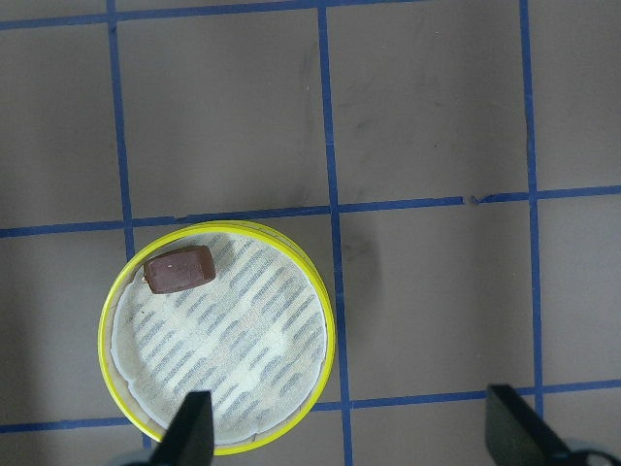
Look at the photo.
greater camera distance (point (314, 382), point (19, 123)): Point (19, 123).
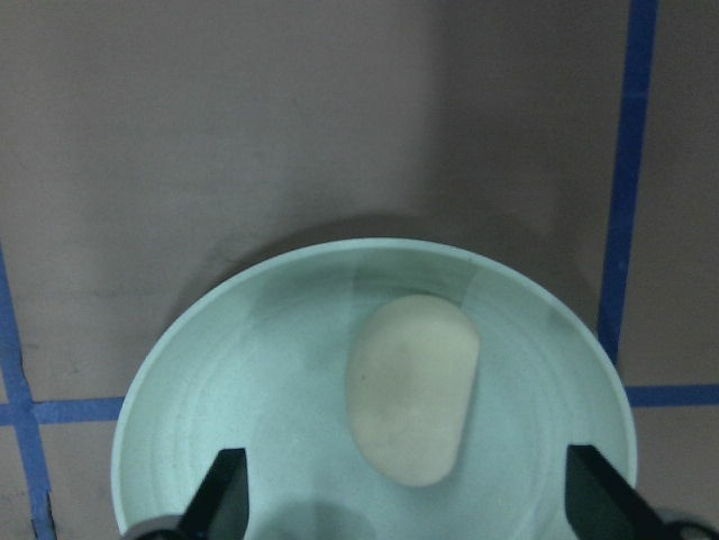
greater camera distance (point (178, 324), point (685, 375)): Point (685, 375).
